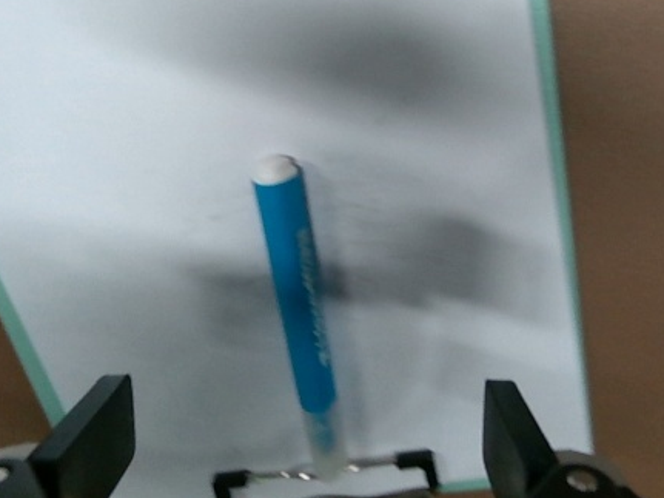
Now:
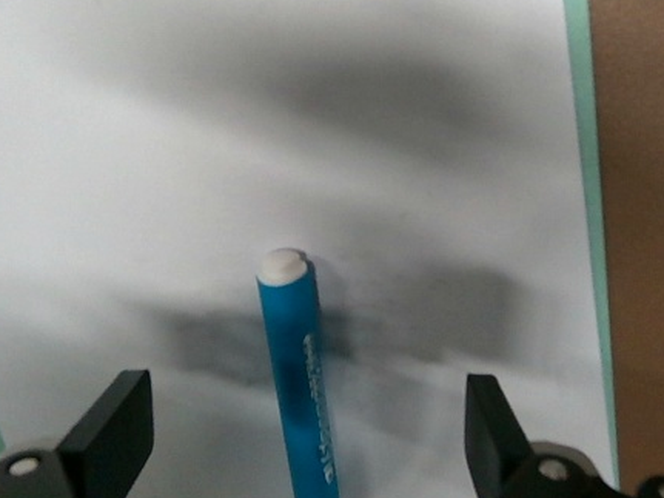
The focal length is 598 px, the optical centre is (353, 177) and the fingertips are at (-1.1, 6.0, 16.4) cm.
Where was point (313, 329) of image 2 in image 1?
[304, 225]
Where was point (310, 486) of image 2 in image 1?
[308, 370]
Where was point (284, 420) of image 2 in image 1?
[283, 317]
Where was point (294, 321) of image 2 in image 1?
[286, 217]
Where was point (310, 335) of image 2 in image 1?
[302, 230]
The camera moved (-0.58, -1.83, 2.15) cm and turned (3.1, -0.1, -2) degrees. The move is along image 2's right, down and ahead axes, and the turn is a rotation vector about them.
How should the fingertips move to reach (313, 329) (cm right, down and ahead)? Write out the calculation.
Match in image 1: (304, 225)
Lens distortion: small
With the camera's turn undone = (304, 225) rotated by (-3.1, 0.1, 2) degrees = (303, 256)
Shift in y = 256 - 329 = -73 px
Pixels from centre = 256 - 177 = 79 px
Depth = (focal length * move down - pixels from centre * move ahead) / shift = (598 * (-1.83) - 79 * 2.15) / (-73) = (-1094.34 - 169.85) / (-73) = -1264.19 / (-73) = 17.3 cm
Right of the camera = (x - centre x) * depth / focal length = (313 - 353) * 17.3 / 598 = -1.2 cm
Down from the camera = (y - centre y) * depth / focal length = (329 - 177) * 17.3 / 598 = 4.4 cm
From the fingertips = (right, down, depth) - fingertips = (-1.2, 4.4, 17.3) - (-1.1, 6.0, 16.4) = (-0.1, -1.6, 0.9) cm
Between the fingers? maybe
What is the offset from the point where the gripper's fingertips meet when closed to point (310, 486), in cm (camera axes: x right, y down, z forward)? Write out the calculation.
Match in image 1: (308, 370)
Lens distortion: small
With the camera's turn undone = (308, 370) rotated by (-3.1, 0.1, 2) degrees = (301, 405)
Shift in y = 405 - 486 = -81 px
Pixels from centre = 405 - 177 = 228 px
Depth = (focal length * move down - pixels from centre * move ahead) / shift = (598 * (-1.83) - 228 * 2.15) / (-81) = (-1094.34 - 490.2) / (-81) = -1584.54 / (-81) = 19.6 cm
Right of the camera = (x - centre x) * depth / focal length = (310 - 353) * 19.6 / 598 = -1.4 cm
Down from the camera = (y - centre y) * depth / focal length = (486 - 177) * 19.6 / 598 = 10.1 cm
From the fingertips = (right, down, depth) - fingertips = (-1.4, 10.1, 19.6) - (-1.1, 6.0, 16.4) = (-0.3, 4.1, 3.2) cm
Between the fingers? no
